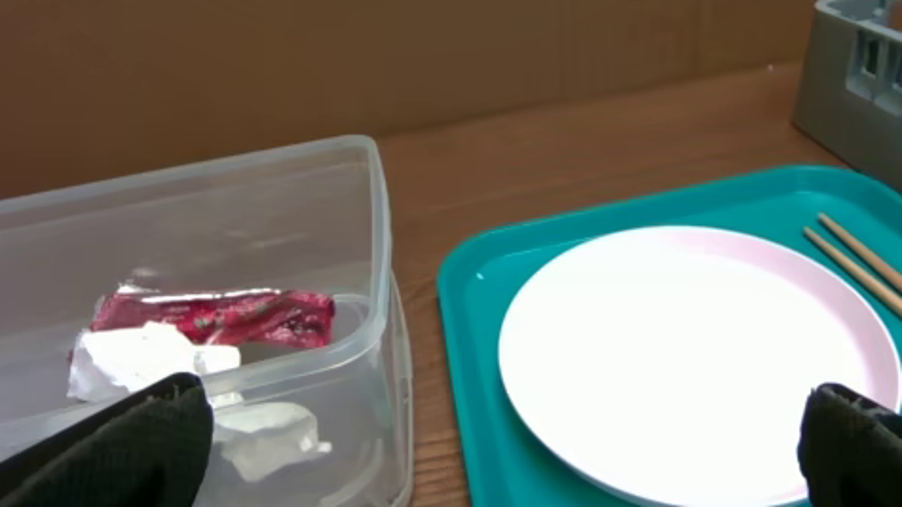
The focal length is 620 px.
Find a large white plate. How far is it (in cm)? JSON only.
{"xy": [682, 327], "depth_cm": 33.2}
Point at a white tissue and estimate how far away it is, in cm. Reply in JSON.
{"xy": [130, 357], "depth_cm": 28.5}
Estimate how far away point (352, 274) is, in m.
0.39
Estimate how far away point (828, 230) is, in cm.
39.4
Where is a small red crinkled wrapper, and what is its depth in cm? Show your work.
Location: (261, 314)
Edge pixels: (100, 309), (331, 321)
Size in pixels = sqrt((331 - 100)^2 + (321 - 309)^2) = 231 px
Physical size: about 11.7 cm
Depth = focal length * physical size / size in pixels = 620 * 11.7 / 231 = 31.4 cm
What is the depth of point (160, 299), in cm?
32.6
